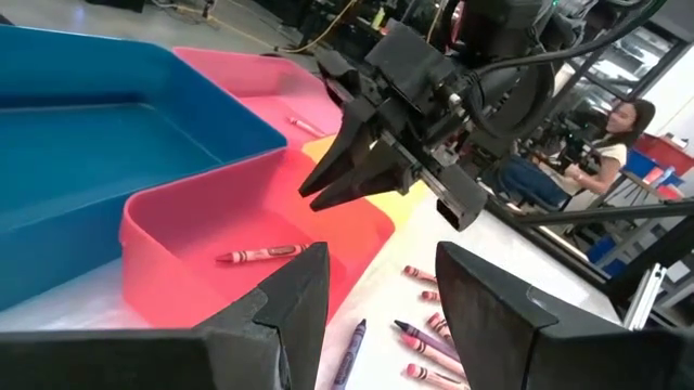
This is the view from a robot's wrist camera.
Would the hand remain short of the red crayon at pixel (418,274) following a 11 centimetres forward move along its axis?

Yep.

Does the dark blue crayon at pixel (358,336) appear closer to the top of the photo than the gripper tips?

Nope.

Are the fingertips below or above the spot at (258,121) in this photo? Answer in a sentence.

In the photo, the fingertips are below the spot at (258,121).

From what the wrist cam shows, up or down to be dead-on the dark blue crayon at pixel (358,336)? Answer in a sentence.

In the gripper's camera frame, the direction toward the dark blue crayon at pixel (358,336) is down.

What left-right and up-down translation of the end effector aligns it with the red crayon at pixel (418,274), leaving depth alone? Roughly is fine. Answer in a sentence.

Depth aside, aligning with the red crayon at pixel (418,274) needs a move of 7 centimetres to the right and 17 centimetres down.

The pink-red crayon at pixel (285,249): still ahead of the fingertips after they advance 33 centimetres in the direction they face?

Nope.

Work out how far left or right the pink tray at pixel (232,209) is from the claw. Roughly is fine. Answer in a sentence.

The lateral move that lines the hand up with the pink tray at pixel (232,209) is 11 centimetres to the left.

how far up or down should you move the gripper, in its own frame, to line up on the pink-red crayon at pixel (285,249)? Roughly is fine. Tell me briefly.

Move 10 centimetres down.

